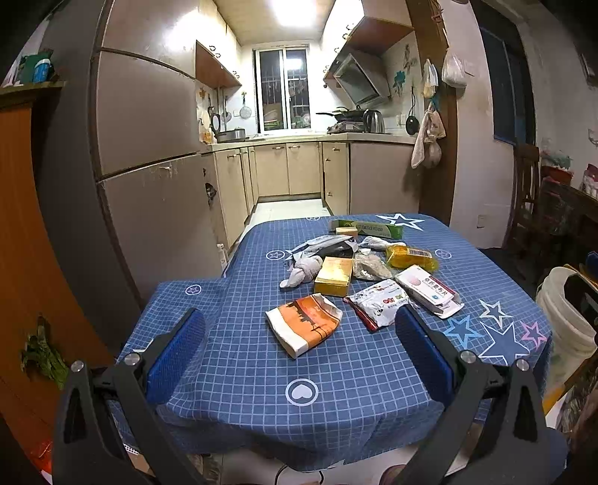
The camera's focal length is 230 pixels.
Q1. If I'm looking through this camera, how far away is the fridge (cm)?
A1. 53.0 centimeters

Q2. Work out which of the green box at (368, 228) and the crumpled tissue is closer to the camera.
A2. the crumpled tissue

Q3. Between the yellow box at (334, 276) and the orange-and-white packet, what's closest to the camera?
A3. the orange-and-white packet

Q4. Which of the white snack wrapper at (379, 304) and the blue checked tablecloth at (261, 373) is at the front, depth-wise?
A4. the blue checked tablecloth

